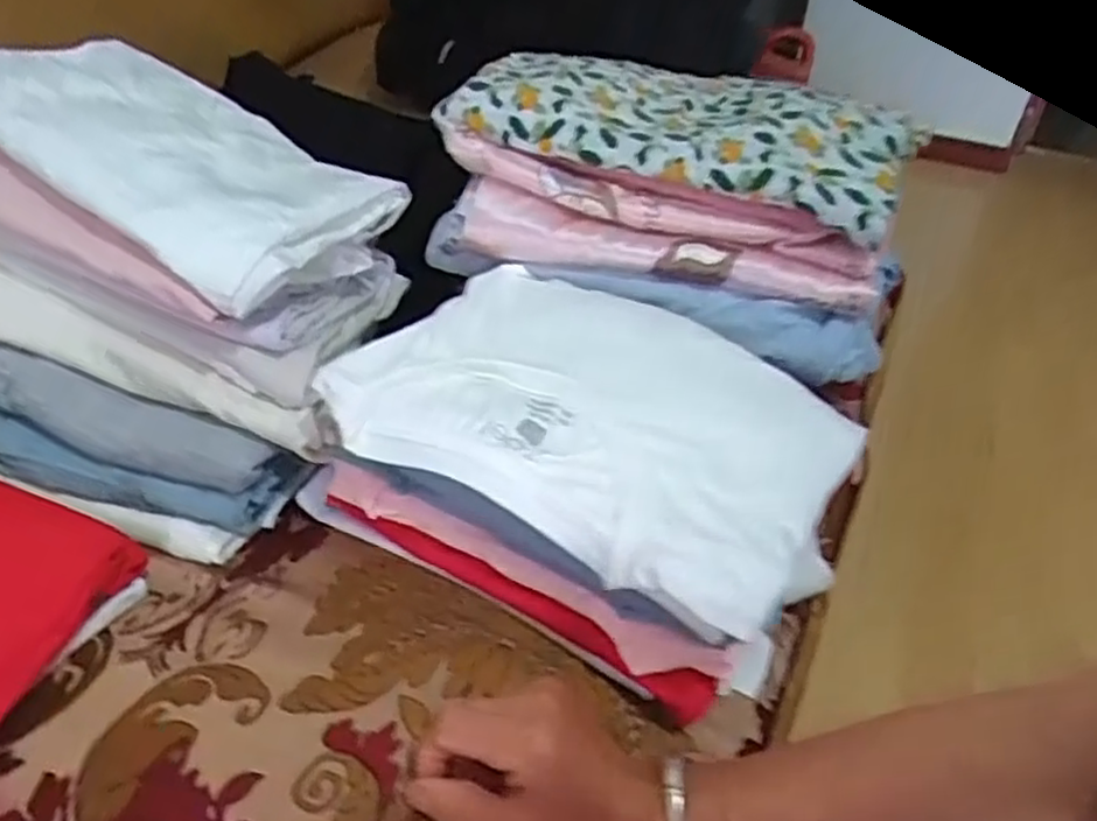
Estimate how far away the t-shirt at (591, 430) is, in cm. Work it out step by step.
Endpoints: (381, 339), (829, 587)
Physical size ≈ 29.9 cm
Size in pixels = √((829 − 381)² + (587 − 339)²) = 512 px
Focal length ≈ 840 px
Depth = focal length × physical size / size in pixels = 840 × 29.9 / 512 = 49.1 cm
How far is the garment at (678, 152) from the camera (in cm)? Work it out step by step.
Endpoints: (463, 82), (900, 200)
Physical size ≈ 33.3 cm
Size in pixels = √((900 − 463)² + (200 − 82)²) = 453 px
Depth = focal length × physical size / size in pixels = 840 × 33.3 / 453 = 61.7 cm
